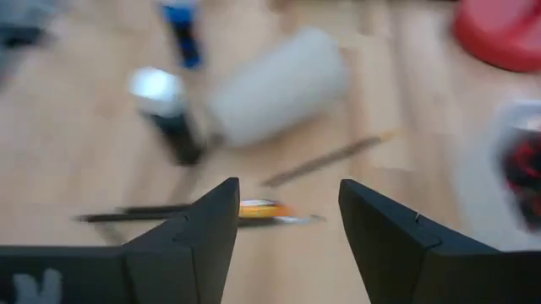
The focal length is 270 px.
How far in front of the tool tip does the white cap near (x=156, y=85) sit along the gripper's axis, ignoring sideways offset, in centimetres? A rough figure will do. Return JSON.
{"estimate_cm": 10}
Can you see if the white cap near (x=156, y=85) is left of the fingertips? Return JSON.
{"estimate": true}
